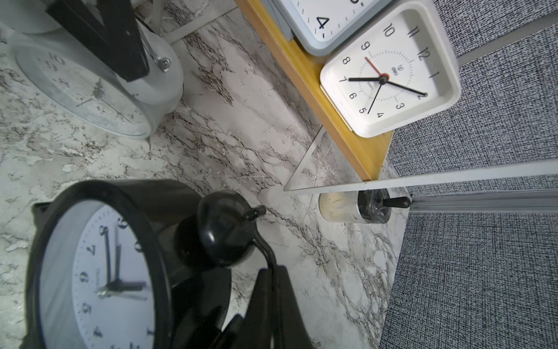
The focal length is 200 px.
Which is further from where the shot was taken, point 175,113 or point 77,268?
point 175,113

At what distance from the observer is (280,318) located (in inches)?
2.56

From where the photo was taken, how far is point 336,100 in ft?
0.643

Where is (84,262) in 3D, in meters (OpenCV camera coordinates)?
(-0.089, 0.041, 0.092)

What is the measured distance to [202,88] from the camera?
0.301m

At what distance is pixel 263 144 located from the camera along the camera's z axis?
348 millimetres

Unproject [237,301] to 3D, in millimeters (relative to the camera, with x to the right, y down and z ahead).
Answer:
(-49, 175, 277)

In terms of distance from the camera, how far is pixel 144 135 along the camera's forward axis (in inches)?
8.09

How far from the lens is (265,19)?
172mm

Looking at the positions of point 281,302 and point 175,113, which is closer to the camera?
point 281,302

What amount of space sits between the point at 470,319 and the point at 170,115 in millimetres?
714

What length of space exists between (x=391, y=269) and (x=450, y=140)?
0.354 m

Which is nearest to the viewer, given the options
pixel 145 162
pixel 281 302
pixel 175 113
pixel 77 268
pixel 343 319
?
pixel 281 302

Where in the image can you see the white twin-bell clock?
(91, 91)

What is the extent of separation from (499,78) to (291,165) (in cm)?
45.8

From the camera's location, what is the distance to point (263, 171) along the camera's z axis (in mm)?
338

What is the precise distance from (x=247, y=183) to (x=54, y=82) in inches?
9.14

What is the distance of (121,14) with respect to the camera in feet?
0.301
